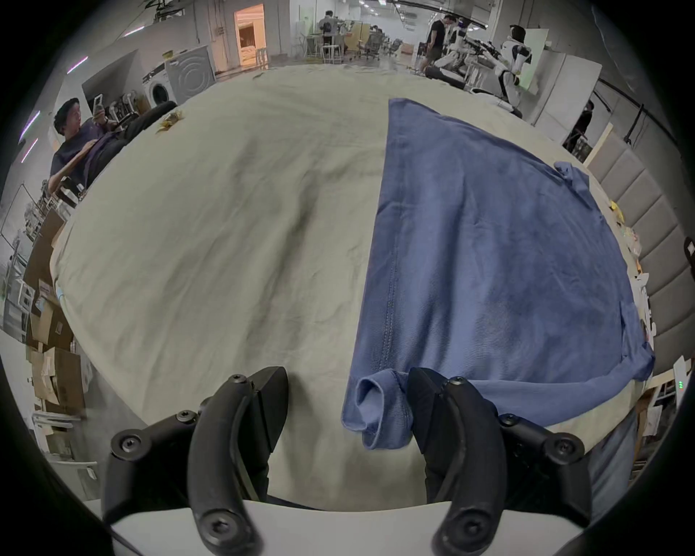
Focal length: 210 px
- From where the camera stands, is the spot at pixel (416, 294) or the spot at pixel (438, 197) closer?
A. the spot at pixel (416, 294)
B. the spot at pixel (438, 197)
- A. the spot at pixel (416, 294)
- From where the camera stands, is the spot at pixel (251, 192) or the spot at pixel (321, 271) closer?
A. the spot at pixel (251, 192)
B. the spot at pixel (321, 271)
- B. the spot at pixel (321, 271)
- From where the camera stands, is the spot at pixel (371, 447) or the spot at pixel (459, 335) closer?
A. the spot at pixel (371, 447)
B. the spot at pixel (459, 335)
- A. the spot at pixel (371, 447)
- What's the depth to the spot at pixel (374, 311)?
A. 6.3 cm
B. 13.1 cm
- B. 13.1 cm
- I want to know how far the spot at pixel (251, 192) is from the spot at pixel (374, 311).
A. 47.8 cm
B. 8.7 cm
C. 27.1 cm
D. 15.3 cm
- D. 15.3 cm
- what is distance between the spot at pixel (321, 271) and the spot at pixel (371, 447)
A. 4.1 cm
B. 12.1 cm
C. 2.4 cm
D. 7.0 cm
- B. 12.1 cm
